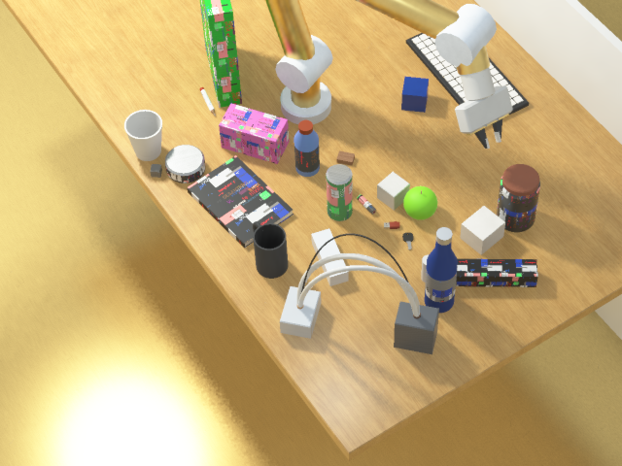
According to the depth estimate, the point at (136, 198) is 3.97 m from the camera.
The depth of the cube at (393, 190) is 3.11 m.
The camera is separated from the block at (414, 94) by 3.26 m.
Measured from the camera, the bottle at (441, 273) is 2.88 m away.
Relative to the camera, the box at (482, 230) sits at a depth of 3.04 m.
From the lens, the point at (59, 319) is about 3.75 m away.
